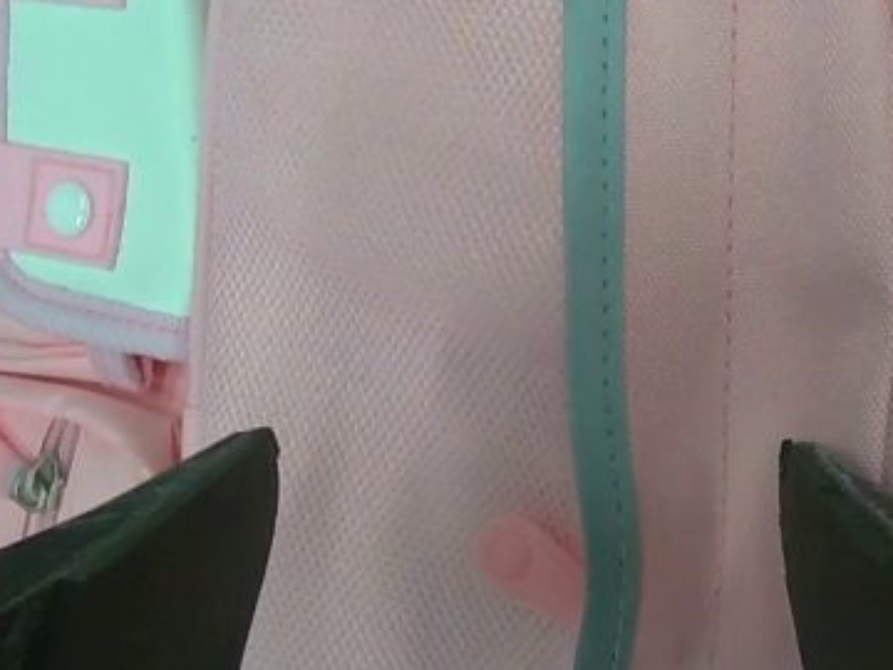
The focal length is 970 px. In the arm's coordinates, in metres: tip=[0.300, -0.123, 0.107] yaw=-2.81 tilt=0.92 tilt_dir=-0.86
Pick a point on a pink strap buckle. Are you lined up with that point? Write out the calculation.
Pink strap buckle: at (3, 194)
Spot straight below the gripper: (550, 452)
Offset right in the picture ≈ -0.147 m
Offset up in the picture ≈ 0.049 m
Picture right, in the arm's axes = (cos(yaw), sin(yaw)) = (cos(-2.81), sin(-2.81)) = (-0.946, -0.326)
Picture up, in the arm's axes = (-sin(yaw), cos(yaw)) = (0.326, -0.946)
Move = offset right · picture right + offset up · picture up = -0.147 · (-0.946, -0.326) + 0.049 · (0.326, -0.946) = (0.155, 0.002) m
New position = tip + move = (0.300, -0.123) + (0.155, 0.002) = (0.455, -0.121) m
Length of the move = √(0.155² + 0.002²) = 0.155 m
Lined up (within 0.02 m)? 0.155 ≥ 0.02, so no
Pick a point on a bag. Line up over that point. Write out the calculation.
Bag: at (539, 105)
Spot straight below the gripper: (550, 452)
Offset right in the picture ≈ -0.002 m
Offset up in the picture ≈ 0.056 m
Picture right, in the arm's axes = (cos(yaw), sin(yaw)) = (cos(-2.81), sin(-2.81)) = (-0.946, -0.326)
Picture up, in the arm's axes = (-sin(yaw), cos(yaw)) = (0.326, -0.946)
Move = offset right · picture right + offset up · picture up = -0.002 · (-0.946, -0.326) + 0.056 · (0.326, -0.946) = (0.020, -0.052) m
New position = tip + move = (0.300, -0.123) + (0.020, -0.052) = (0.320, -0.175) m
Length of the move = √(0.020² + (-0.052)²) = 0.056 m
Already lined up (within 0.02 m)? 0.056 ≥ 0.02, so no
